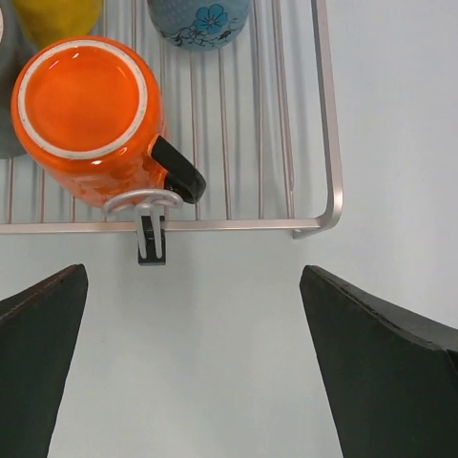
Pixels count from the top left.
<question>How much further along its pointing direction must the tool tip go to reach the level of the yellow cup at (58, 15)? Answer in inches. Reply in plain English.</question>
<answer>Roughly 8.2 inches.</answer>
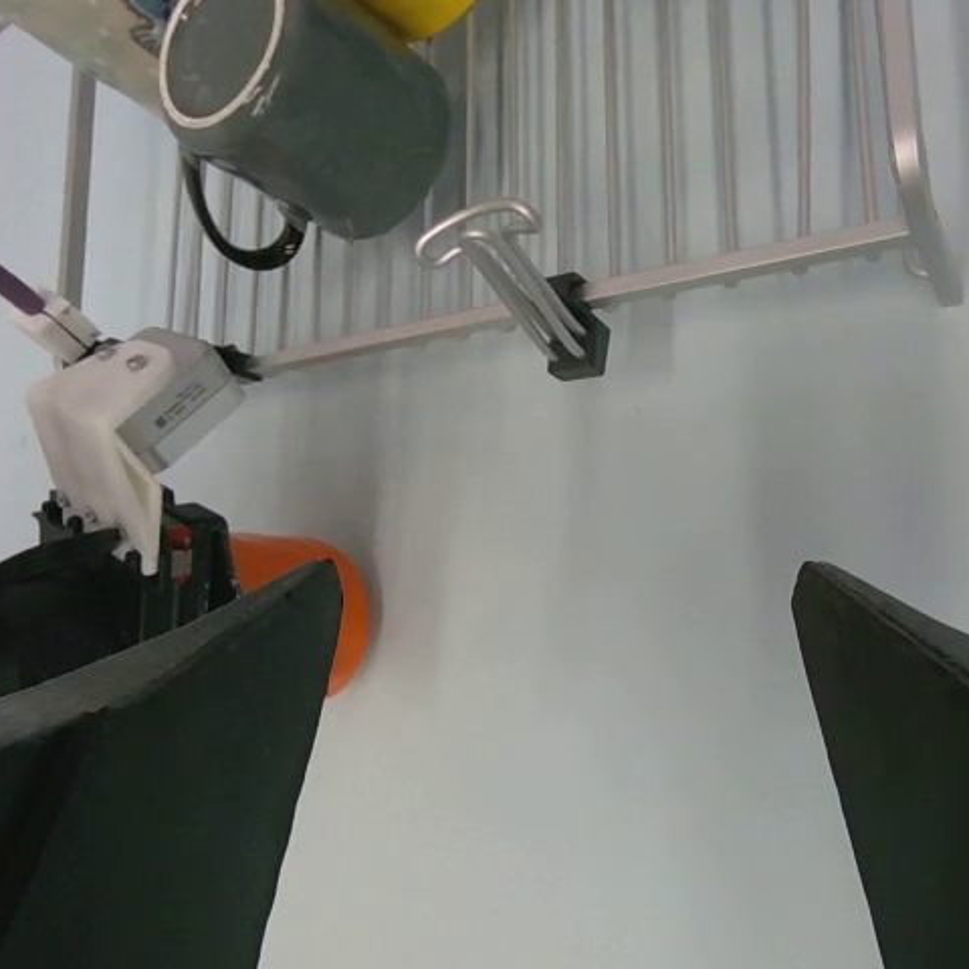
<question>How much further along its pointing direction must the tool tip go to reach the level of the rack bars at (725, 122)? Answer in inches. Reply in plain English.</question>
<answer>Roughly 9.7 inches.</answer>
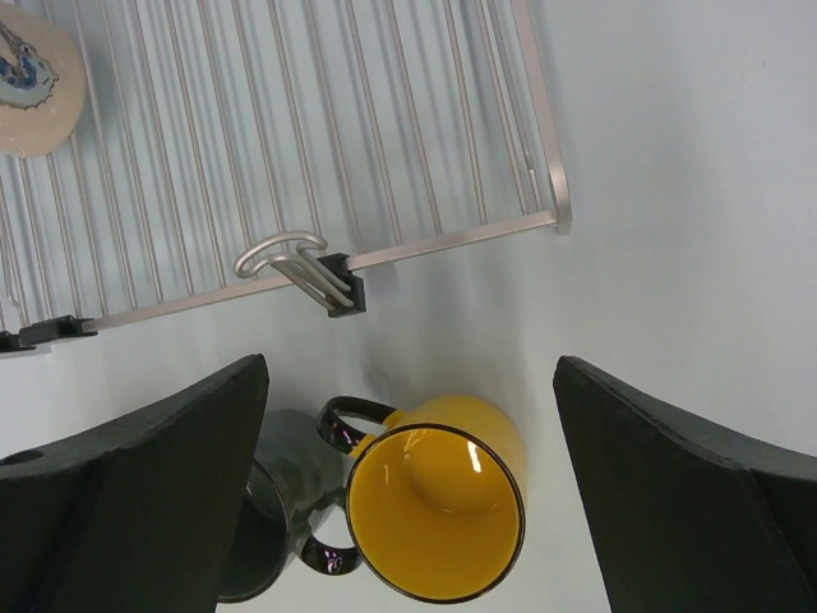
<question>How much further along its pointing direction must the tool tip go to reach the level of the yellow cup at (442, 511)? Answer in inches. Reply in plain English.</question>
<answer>Roughly 0.6 inches.</answer>
